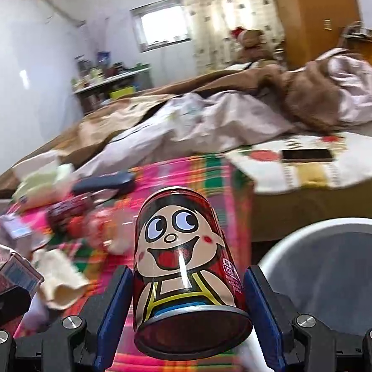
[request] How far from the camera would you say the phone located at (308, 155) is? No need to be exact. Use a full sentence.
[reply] The phone located at (308, 155) has a depth from the camera of 66 cm.
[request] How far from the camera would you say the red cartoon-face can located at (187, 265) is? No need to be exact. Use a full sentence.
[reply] The red cartoon-face can located at (187, 265) has a depth from the camera of 10 cm.
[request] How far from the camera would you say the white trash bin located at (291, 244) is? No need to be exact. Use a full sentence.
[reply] The white trash bin located at (291, 244) has a depth from the camera of 27 cm.
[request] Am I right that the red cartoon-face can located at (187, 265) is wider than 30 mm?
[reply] yep
